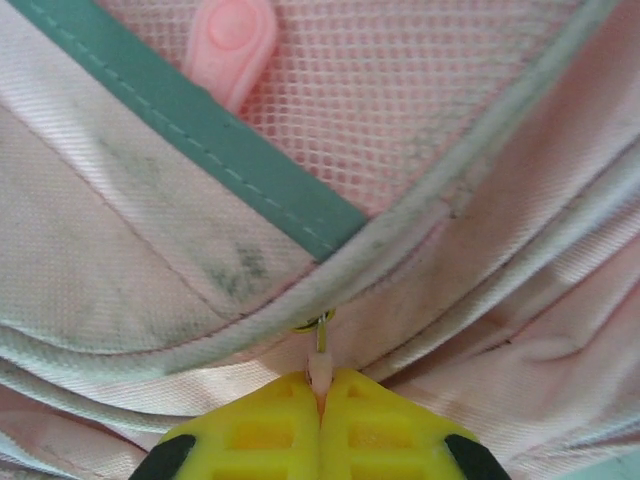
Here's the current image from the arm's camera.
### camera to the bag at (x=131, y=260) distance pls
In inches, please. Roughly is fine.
Approximately 3in.

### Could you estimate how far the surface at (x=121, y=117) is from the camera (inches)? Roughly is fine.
Approximately 3in.

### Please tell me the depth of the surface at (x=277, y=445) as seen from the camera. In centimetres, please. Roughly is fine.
Approximately 7cm.

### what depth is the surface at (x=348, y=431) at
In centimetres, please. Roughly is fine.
Approximately 7cm.

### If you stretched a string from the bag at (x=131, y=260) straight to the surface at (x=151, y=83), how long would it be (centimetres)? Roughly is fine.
Approximately 3cm.

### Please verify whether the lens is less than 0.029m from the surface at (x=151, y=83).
Nope.

